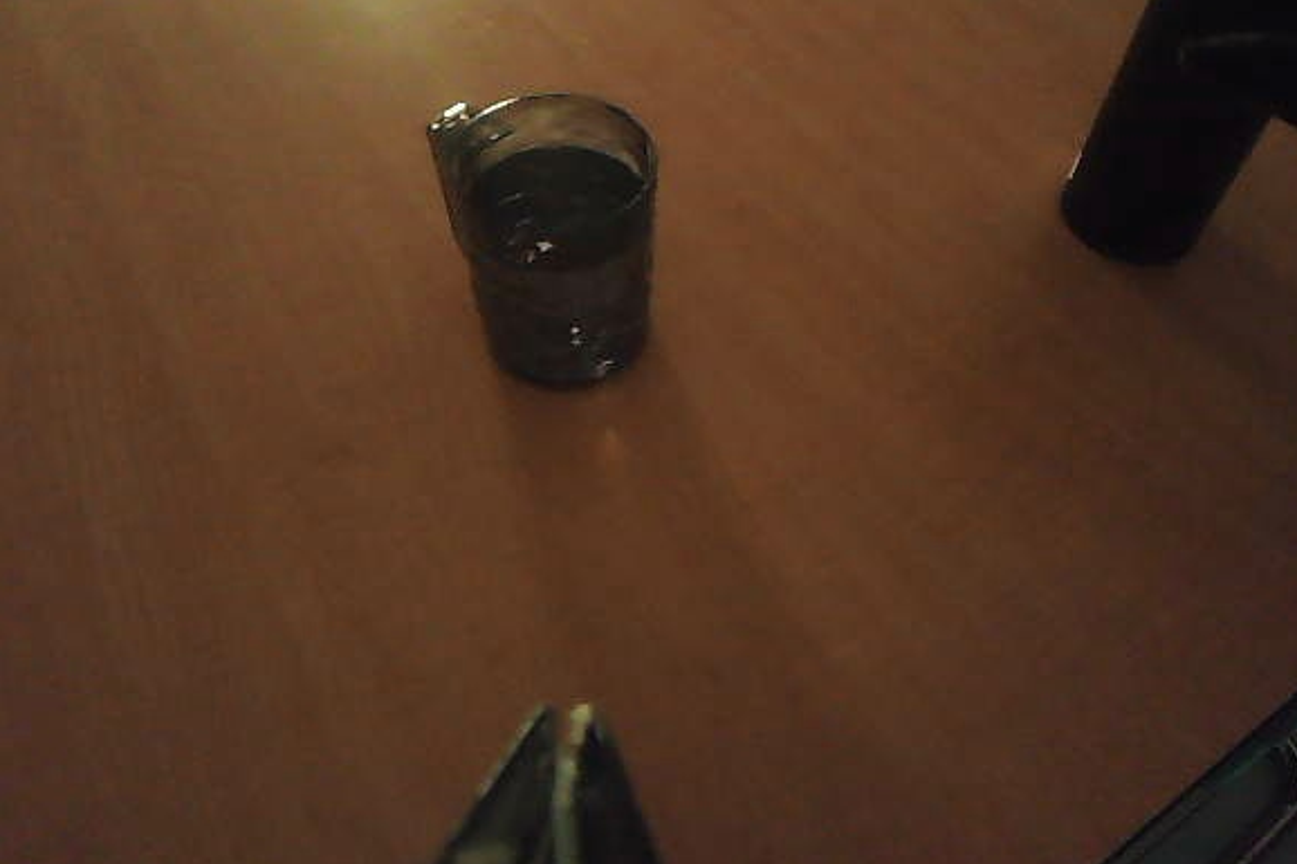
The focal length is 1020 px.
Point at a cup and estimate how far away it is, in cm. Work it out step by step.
Location: (548, 176)
Edge pixels: (529, 97), (600, 378)
Span in pixels = √((600 - 529)² + (378 - 97)²) = 290 px
Real span ≈ 12.0 cm
Depth = focal length × real span / span in pixels = 1020 × 12.0 / 290 = 42.2 cm
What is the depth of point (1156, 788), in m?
0.342
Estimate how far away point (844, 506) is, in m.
0.407
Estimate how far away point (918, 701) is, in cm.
35.9
